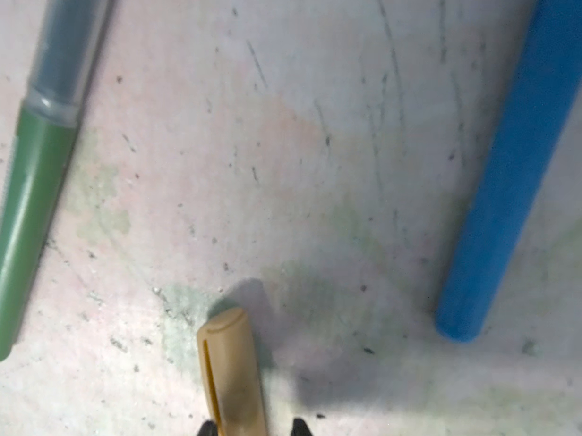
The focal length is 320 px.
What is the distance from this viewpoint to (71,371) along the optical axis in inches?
3.76

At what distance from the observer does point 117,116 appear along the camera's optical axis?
7.8cm

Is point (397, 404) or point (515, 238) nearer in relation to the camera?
point (515, 238)

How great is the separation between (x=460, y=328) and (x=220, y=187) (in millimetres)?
68

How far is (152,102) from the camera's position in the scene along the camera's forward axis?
0.077 m

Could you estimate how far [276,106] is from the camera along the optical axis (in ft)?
0.257

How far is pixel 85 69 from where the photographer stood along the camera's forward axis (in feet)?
0.235

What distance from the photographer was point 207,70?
76 mm

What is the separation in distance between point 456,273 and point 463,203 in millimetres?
16

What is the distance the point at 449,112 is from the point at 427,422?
0.270 ft

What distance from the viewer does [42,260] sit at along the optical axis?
0.283 ft

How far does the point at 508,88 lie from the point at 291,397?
9.2 cm

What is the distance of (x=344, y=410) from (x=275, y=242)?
2.18 inches

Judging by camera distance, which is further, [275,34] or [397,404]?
[397,404]

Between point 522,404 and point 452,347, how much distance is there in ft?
0.088

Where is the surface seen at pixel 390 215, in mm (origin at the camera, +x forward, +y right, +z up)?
(84, 24, 0)

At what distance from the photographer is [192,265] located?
0.285 ft

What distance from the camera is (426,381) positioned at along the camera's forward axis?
0.312 ft

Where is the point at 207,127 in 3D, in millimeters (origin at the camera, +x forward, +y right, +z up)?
(79, -21, 21)

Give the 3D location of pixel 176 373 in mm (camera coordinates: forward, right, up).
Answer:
(95, -37, -47)
